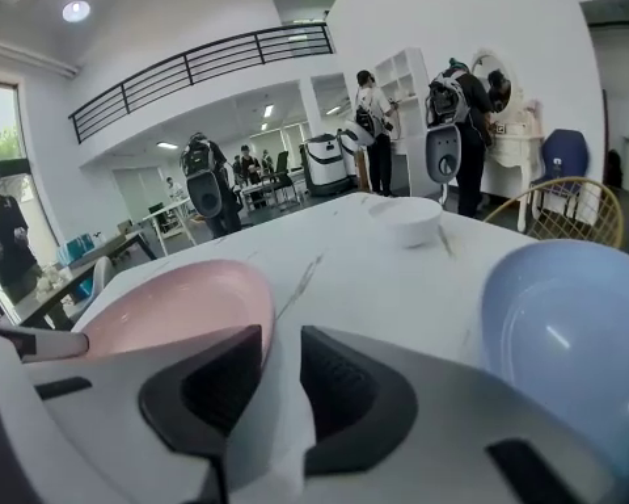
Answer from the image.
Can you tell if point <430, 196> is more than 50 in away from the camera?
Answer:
Yes.
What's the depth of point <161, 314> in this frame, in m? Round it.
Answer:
Depth: 0.18 m.
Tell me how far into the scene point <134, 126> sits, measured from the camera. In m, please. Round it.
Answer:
Estimated at 2.44 m.
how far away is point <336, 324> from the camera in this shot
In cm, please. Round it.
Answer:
18 cm from the camera.
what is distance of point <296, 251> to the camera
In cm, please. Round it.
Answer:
The camera is 32 cm from point <296, 251>.
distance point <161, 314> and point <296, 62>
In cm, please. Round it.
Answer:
457 cm
